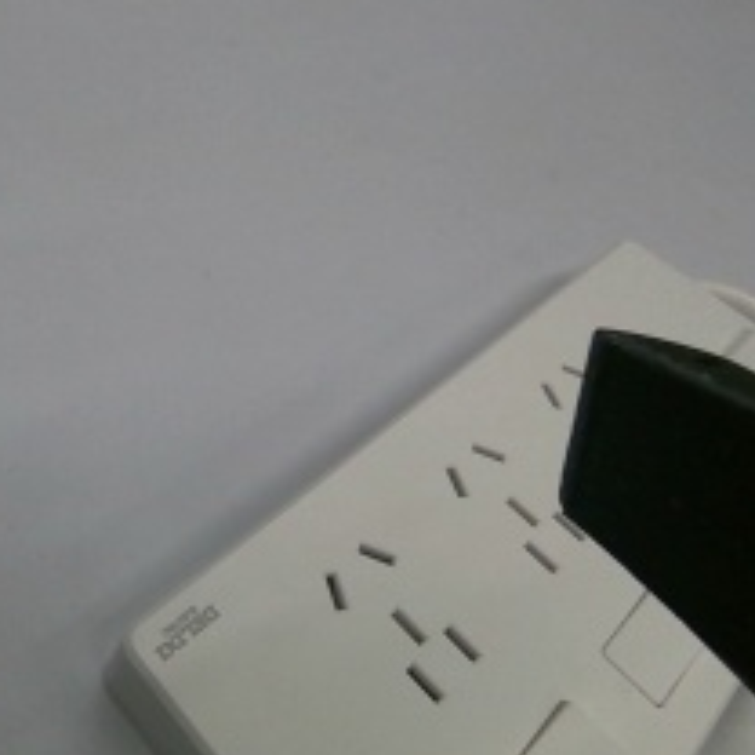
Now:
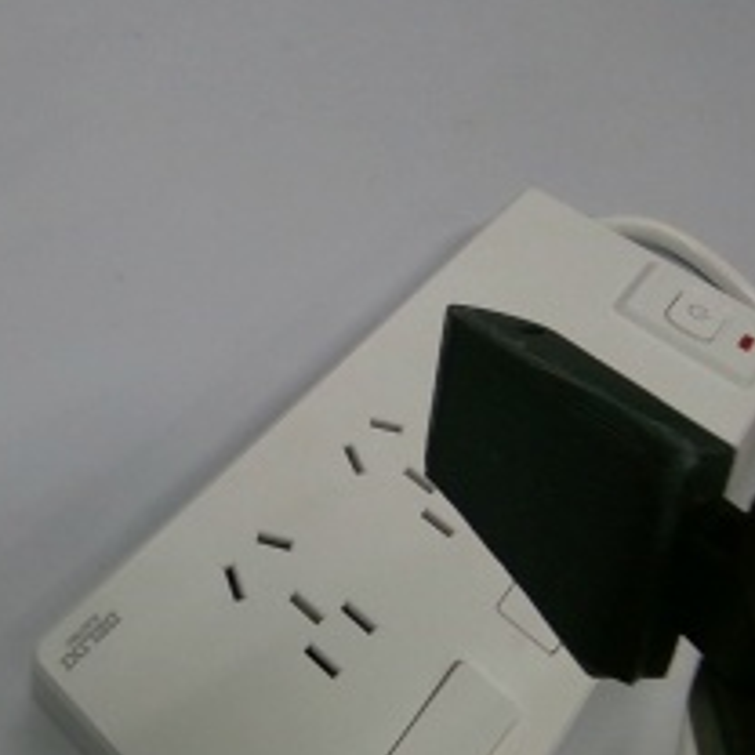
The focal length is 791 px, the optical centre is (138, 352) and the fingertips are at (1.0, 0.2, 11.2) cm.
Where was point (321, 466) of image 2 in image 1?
[423, 485]
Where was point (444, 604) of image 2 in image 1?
[549, 641]
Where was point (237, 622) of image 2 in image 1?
[338, 632]
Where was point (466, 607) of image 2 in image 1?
[571, 647]
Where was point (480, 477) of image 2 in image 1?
[650, 524]
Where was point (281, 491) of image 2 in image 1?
[382, 505]
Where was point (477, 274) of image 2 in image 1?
[573, 318]
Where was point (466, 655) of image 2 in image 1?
[572, 696]
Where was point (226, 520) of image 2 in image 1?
[327, 528]
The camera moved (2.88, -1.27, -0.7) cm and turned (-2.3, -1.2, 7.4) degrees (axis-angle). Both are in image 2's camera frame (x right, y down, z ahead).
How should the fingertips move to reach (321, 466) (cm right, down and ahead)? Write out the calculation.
Match in image 1: (423, 485)
Lens distortion: small
Corrected for the turn = (423, 485) rotated by (2.3, 1.2, -7.4) degrees = (453, 415)
Shift in x = 453 − 321 = 132 px
Pixels from centre = 453 − 138 = 315 px
Depth = (focal length × move right − pixels from centre × move ahead) ÷ shift = (791 × 2.88 − 315 × (-0.7)) ÷ 132 = (2278.08 − (-220.5)) ÷ 132 = 2498.58 ÷ 132 = 18.9 cm
Right of the camera = (x − centre x) × depth ÷ focal length = (321 − 138) × 18.9 ÷ 791 = 4.4 cm
Down from the camera = (y − centre y) × depth ÷ focal length = (466 − 352) × 18.9 ÷ 791 = 2.7 cm
From the fingertips = (right, down, depth) − fingertips = (4.4, 2.7, 18.9) − (1.0, 0.2, 11.2) = (3.4, 2.5, 7.7) cm
Is that point where the fingertips would close? no
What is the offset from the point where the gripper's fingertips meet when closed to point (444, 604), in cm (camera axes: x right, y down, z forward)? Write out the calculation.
Match in image 1: (549, 641)
Lens distortion: small
Corrected for the turn = (549, 641) rotated by (2.3, 1.2, -7.4) degrees = (597, 553)
Shift in x = 597 − 444 = 153 px
Pixels from centre = 597 − 138 = 459 px
Depth = (focal length × move right − pixels from centre × move ahead) ÷ shift = (791 × 2.88 − 459 × (-0.7)) ÷ 153 = (2278.08 − (-321.3)) ÷ 153 = 2599.38 ÷ 153 = 17.0 cm
Right of the camera = (x − centre x) × depth ÷ focal length = (444 − 138) × 17.0 ÷ 791 = 6.6 cm
Down from the camera = (y − centre y) × depth ÷ focal length = (604 − 352) × 17.0 ÷ 791 = 5.4 cm
From the fingertips = (right, down, depth) − fingertips = (6.6, 5.4, 17.0) − (1.0, 0.2, 11.2) = (5.6, 5.2, 5.8) cm
Is that point where the fingertips would close? no
